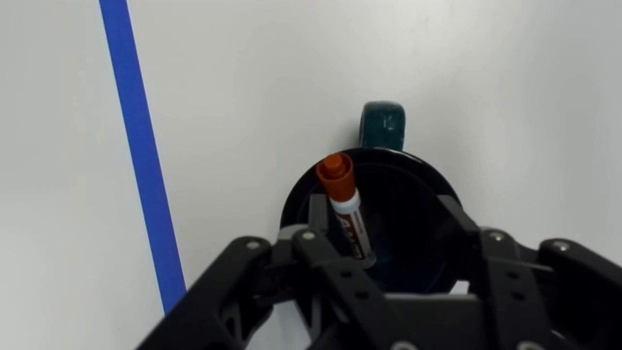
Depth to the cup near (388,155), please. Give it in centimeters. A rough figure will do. 19 centimeters
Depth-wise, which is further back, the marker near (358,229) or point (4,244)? Point (4,244)
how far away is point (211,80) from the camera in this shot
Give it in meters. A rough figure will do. 0.29 meters
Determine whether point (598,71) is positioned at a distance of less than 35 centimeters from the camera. Yep
